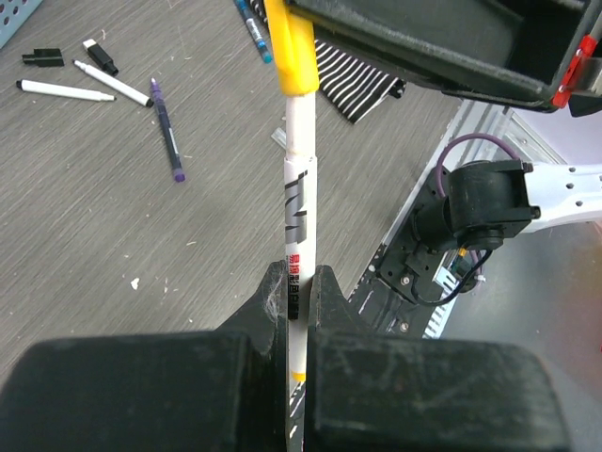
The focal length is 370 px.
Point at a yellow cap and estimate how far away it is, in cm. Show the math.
Location: (292, 32)
Endpoints: (273, 49), (314, 42)
Size in the image = sqrt((314 - 273)**2 + (49 - 42)**2) = 42 px
True size ~ 1.0 cm
Distance from the camera = focal length * true size / size in the image = 370 * 1.0 / 42 = 8.8 cm
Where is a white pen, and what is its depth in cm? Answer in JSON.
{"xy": [136, 96], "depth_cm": 38.3}
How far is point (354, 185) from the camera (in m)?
0.47
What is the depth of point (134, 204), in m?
0.36
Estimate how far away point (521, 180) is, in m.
0.35
